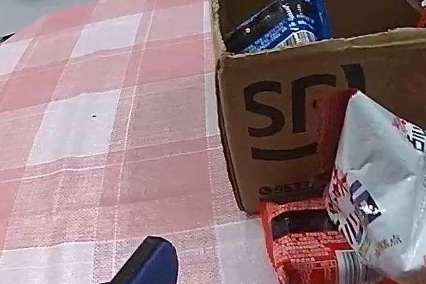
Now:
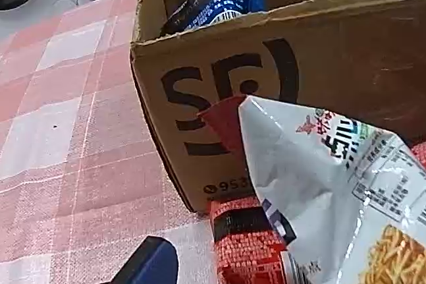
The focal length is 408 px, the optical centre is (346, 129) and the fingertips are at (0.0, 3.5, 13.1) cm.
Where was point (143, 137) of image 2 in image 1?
[190, 135]
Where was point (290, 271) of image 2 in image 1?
[344, 267]
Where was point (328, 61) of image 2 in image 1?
[391, 85]
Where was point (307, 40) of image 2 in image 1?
[378, 66]
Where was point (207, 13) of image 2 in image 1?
[280, 30]
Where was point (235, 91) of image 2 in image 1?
[307, 105]
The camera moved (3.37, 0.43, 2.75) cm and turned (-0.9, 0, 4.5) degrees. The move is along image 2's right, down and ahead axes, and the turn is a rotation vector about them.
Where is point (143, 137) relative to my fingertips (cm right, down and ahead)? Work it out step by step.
Match in image 1: (190, 135)
Lens distortion: too large to triangulate
Depth ~ 32.2 cm
Right of the camera ~ -17.6 cm
Down from the camera ~ 0.7 cm
From the fingertips = (right, down, depth) - fingertips = (-17.6, 0.7, 32.2) - (0.0, 3.5, 13.1) = (-17.6, -2.8, 19.1) cm
Between the fingers? no
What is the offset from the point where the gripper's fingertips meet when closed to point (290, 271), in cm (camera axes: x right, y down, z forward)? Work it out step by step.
Match in image 1: (344, 267)
Lens distortion: small
With the camera's turn undone = (344, 267) rotated by (0.9, 0, -4.5) degrees = (355, 260)
Parallax in x = 355 - 290 = 65 px
Pixels from centre = 355 - 346 = 9 px
Depth = (focal length * move right - pixels from centre * move ahead) / parallax = (408 * 3.37 - 9 * 2.75) / 65 = (1374.96 - 24.75) / 65 = 1350.21 / 65 = 20.8 cm
Right of the camera ~ -3.0 cm
Down from the camera ~ 7.6 cm
From the fingertips = (right, down, depth) - fingertips = (-3.0, 7.6, 20.8) - (0.0, 3.5, 13.1) = (-3.0, 4.1, 7.7) cm
Between the fingers? no
